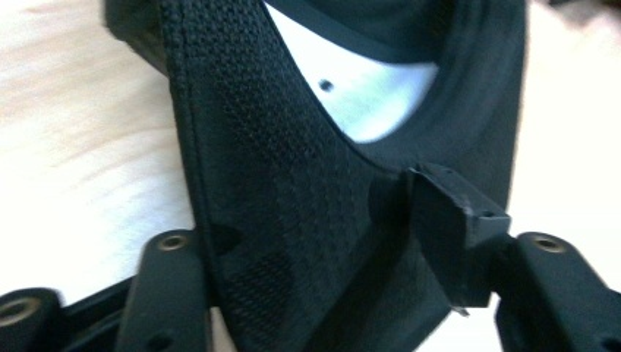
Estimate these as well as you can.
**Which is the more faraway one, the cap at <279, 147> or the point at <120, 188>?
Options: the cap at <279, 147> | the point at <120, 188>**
the point at <120, 188>

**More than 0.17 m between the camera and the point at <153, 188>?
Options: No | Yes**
No

